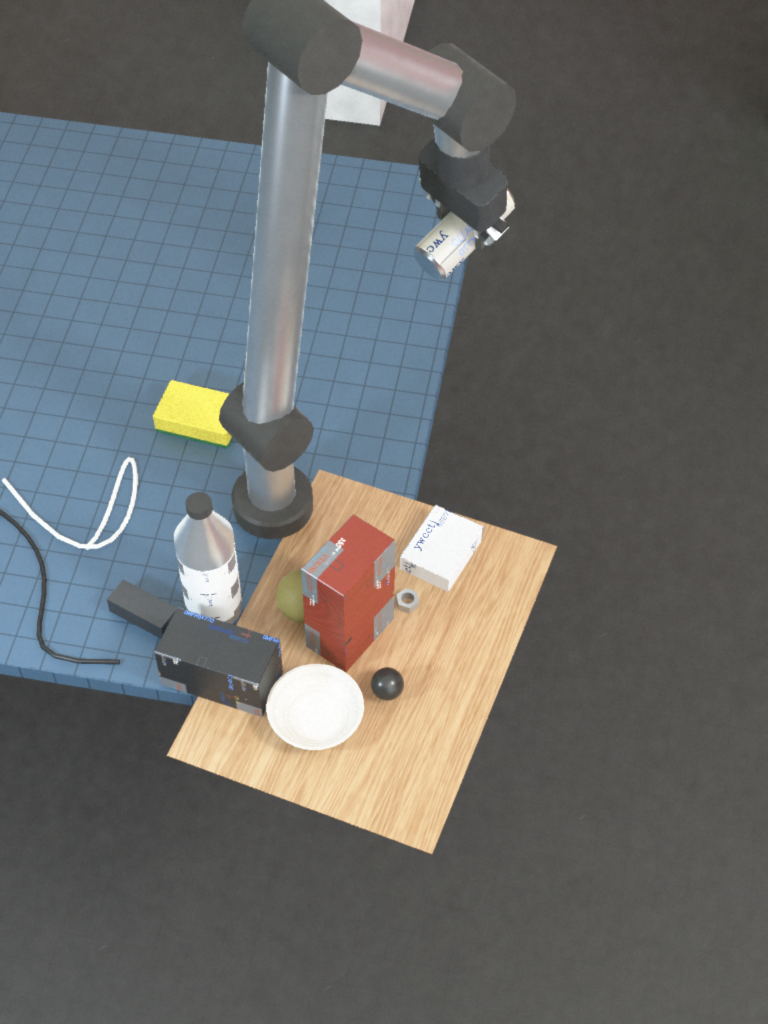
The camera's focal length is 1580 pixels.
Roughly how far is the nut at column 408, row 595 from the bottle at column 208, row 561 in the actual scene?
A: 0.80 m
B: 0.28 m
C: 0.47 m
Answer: B
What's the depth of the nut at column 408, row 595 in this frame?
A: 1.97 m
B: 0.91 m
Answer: A
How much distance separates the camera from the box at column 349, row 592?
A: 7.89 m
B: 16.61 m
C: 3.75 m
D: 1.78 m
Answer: D
